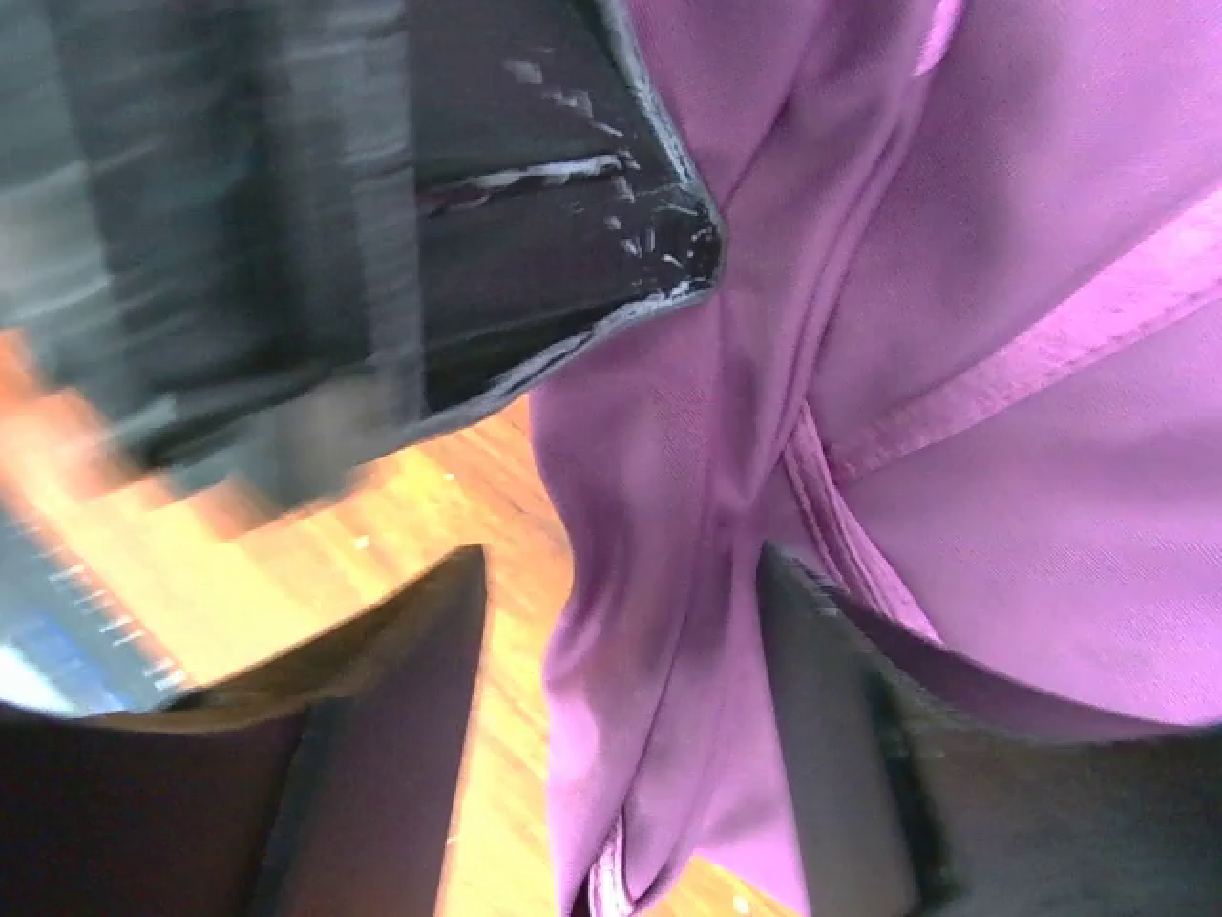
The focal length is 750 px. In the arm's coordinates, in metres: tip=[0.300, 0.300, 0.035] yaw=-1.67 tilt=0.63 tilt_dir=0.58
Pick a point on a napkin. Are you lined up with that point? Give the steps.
Napkin: pixel (650, 575)
Going straight down, the gripper lands at: (636, 542)
Offset right in the image ≈ 0.003 m
Offset up in the image ≈ -0.008 m
Image right, in the arm's axes = (cos(yaw), sin(yaw)) = (cos(-1.67), sin(-1.67)) = (-0.099, -0.995)
Image up, in the arm's axes = (-sin(yaw), cos(yaw)) = (0.995, -0.099)
Move = offset right · image right + offset up · image up = 0.003 · (-0.099, -0.995) + (-0.008) · (0.995, -0.099) = (-0.008, -0.002) m
New position = tip + move = (0.300, 0.300) + (-0.008, -0.002) = (0.292, 0.298) m
Length of the move = √((-0.008)² + (-0.002)²) = 0.008 m
Lined up (within 0.02 m)? 0.008 < 0.02, so yes
